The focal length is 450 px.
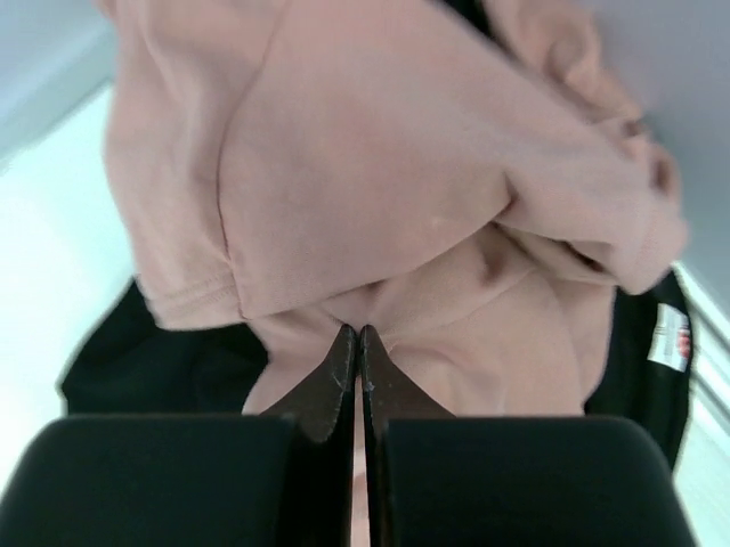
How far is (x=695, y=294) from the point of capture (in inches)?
10.23

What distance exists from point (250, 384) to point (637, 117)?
24.2cm

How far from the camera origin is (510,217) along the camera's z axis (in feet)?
0.576

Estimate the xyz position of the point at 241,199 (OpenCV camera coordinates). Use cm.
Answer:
(-4.8, -3.0, 17.8)

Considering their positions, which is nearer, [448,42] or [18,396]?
[448,42]

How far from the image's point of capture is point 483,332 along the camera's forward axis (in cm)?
18.3

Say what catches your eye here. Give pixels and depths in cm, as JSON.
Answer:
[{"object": "small white label", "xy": [673, 337], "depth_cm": 23.0}, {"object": "salmon-pink t-shirt", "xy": [378, 171], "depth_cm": 17.6}]

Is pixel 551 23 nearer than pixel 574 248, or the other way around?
pixel 574 248

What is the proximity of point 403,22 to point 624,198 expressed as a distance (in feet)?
0.385

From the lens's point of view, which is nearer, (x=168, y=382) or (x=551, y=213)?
(x=551, y=213)

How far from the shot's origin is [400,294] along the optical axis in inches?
6.86

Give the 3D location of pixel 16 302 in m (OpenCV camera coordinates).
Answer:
(-0.203, 0.016, 0.258)

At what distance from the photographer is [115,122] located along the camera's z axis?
0.604 ft

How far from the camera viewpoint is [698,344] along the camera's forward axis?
0.843 ft

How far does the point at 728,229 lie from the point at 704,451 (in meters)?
0.123

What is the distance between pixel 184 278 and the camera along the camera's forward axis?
0.584 ft

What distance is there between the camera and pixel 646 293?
23.5cm

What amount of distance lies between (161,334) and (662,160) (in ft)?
0.889
